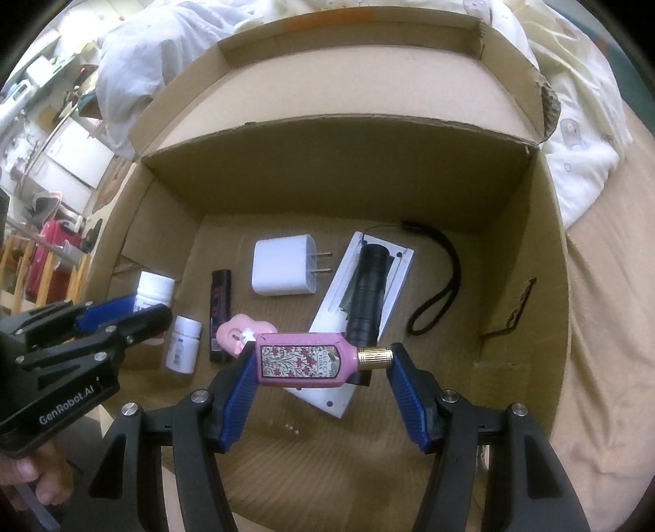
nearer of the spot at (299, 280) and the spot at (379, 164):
The spot at (379, 164)
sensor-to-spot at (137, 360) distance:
17.7 centimetres
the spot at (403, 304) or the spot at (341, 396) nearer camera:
The spot at (341, 396)
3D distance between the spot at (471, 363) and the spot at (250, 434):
17.4 centimetres
